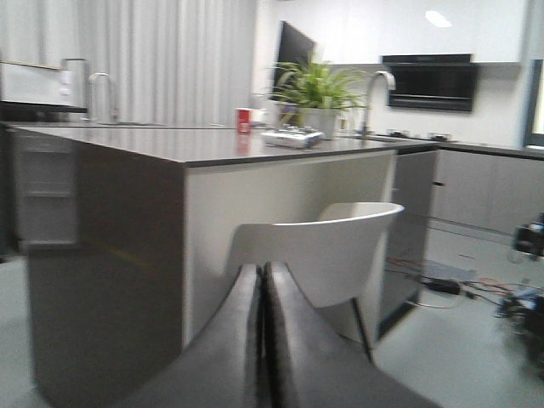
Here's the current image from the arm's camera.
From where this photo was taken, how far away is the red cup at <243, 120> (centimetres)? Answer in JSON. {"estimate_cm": 176}
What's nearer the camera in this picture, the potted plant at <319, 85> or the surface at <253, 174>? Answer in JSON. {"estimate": "surface at <253, 174>"}
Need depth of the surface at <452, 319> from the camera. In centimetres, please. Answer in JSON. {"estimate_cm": 225}
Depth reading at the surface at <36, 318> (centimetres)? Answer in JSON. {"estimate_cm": 138}
